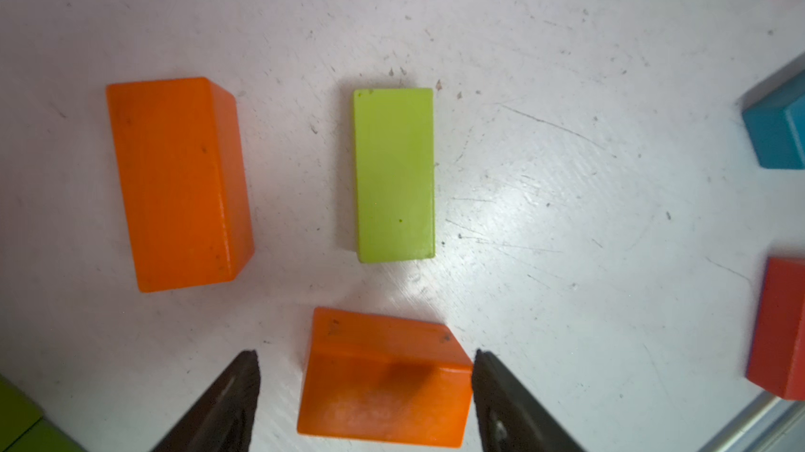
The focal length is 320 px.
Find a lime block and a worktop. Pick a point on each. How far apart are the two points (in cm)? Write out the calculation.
Lime block: at (394, 174), depth ≈ 11.7 cm
Worktop: at (496, 205), depth ≈ 13.9 cm
Offset across the image ≈ 4.8 cm
Depth offset = 13.9 - 11.7 = 2.2 cm
Straight-line distance = √(offset across the image² + depth offset²) = √(4.8² + 2.2²) = 5.3 cm
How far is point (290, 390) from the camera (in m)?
0.136
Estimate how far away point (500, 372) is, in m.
0.081
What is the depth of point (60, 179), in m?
0.119
